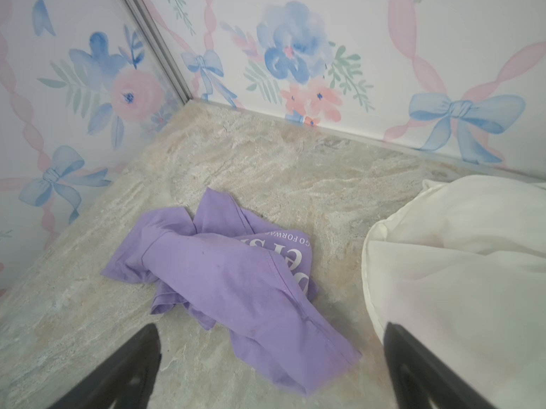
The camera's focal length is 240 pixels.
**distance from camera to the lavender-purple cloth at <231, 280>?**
29.8 cm

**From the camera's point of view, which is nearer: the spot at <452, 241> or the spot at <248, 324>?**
the spot at <452, 241>

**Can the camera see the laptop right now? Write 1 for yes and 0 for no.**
0

